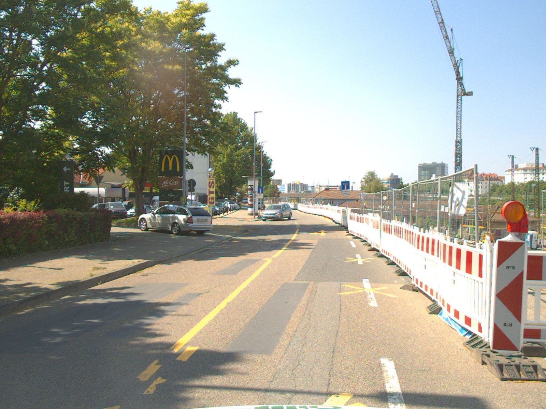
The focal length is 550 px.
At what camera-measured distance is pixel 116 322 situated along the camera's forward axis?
729cm

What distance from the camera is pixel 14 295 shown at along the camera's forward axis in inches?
354

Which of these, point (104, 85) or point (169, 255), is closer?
point (169, 255)

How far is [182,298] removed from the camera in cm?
928

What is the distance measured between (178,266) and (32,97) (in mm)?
9244

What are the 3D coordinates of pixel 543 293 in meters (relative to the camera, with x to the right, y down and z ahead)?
(4.84, 1.52, 9.92)

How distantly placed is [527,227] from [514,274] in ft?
265

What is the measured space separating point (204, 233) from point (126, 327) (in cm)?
2058

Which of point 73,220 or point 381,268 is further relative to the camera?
point 73,220

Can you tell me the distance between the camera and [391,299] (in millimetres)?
8983

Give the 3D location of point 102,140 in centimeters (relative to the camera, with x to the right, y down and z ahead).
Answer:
(-688, -246, 2212)

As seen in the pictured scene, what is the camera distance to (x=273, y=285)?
10533mm

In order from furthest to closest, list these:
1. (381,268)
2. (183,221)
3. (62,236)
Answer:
(183,221), (62,236), (381,268)

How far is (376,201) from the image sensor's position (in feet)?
78.2

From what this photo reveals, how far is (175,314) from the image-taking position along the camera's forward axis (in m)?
7.92

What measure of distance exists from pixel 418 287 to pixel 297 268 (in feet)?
12.4

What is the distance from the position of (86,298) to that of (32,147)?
1161 centimetres

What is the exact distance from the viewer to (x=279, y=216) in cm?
5024

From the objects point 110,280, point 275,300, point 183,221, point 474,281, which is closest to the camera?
point 474,281

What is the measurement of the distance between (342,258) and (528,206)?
219ft

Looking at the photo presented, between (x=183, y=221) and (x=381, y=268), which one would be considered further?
(x=183, y=221)

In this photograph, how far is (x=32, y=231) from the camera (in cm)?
1460

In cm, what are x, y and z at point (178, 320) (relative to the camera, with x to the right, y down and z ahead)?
(-129, 150, 749)
